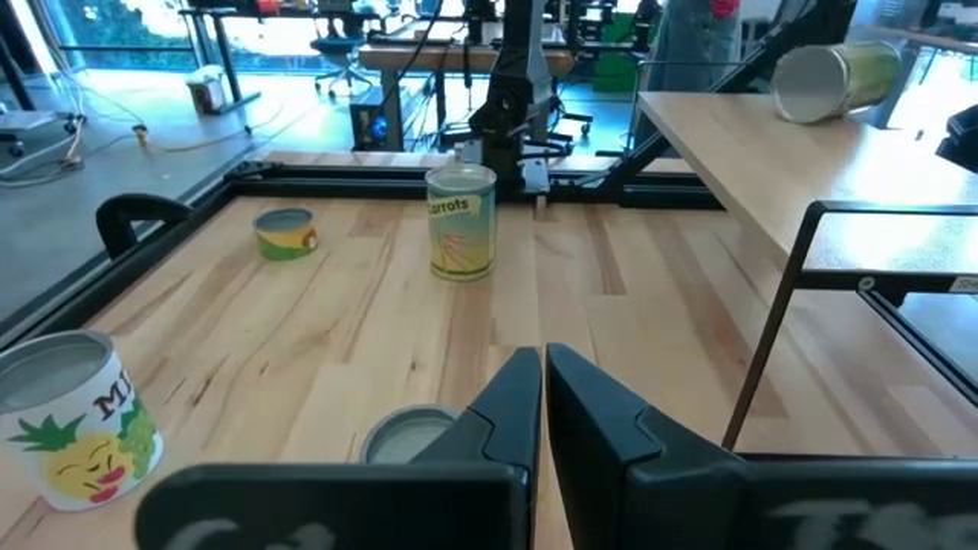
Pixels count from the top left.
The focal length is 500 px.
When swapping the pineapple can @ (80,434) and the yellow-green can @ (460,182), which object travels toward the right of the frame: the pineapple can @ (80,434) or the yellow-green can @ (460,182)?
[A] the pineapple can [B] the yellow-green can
[A] the pineapple can
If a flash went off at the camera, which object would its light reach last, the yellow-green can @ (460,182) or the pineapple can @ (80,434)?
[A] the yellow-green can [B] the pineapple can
[A] the yellow-green can
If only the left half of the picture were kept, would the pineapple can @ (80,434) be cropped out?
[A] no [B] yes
[A] no
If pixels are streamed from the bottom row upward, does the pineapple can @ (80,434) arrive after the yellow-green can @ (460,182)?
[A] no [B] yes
[A] no
